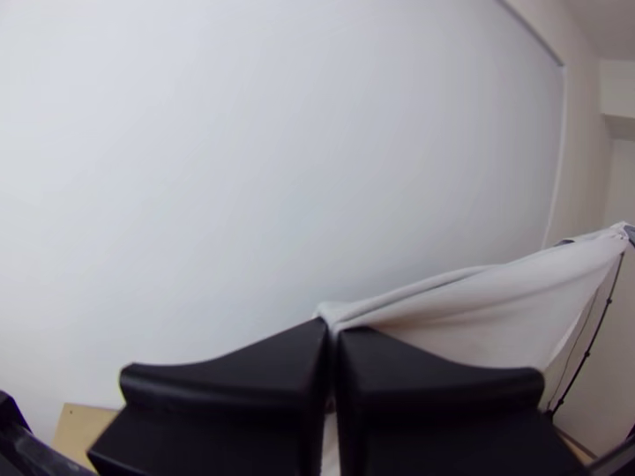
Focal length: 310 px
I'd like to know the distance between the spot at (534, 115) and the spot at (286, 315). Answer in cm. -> About 91.8 cm.
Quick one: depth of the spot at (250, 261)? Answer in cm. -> About 52.7 cm.
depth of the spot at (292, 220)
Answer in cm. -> About 53.8 cm.
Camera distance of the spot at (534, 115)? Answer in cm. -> About 71.9 cm.
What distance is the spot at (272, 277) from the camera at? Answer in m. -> About 0.549 m.
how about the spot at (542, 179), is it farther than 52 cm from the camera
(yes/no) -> Yes.
